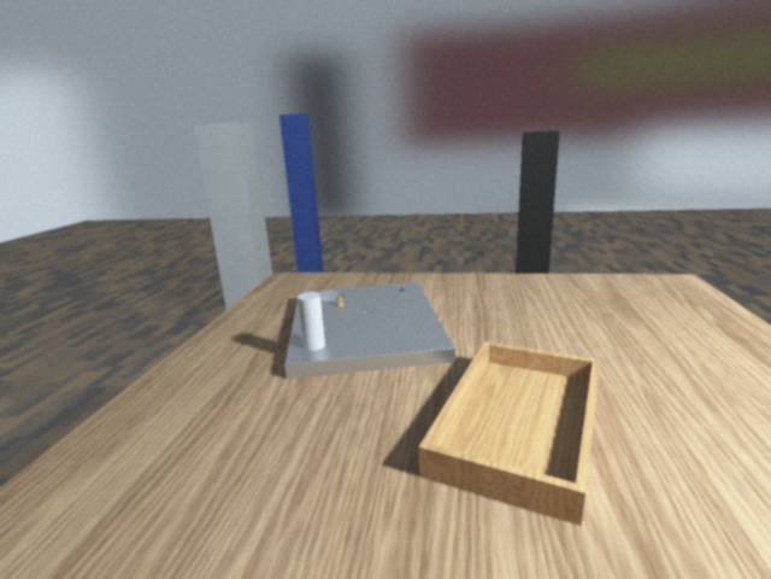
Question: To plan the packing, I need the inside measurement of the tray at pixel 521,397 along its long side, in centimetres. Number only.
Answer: 13.2

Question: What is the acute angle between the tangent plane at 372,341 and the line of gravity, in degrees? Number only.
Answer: 90

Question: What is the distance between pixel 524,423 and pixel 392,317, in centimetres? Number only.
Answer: 18.3

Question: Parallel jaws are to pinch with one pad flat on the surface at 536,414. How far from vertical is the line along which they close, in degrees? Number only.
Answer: 0

